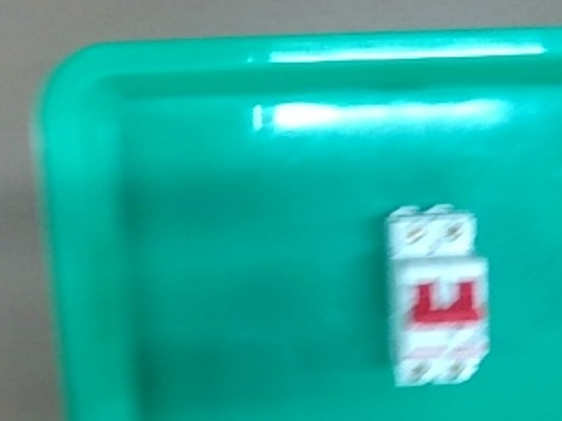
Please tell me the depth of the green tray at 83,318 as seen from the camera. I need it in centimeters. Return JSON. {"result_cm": 35.7}
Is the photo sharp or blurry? Blurry
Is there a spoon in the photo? No
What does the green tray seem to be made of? Plastic
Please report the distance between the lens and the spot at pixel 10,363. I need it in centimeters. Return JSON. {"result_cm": 38.0}
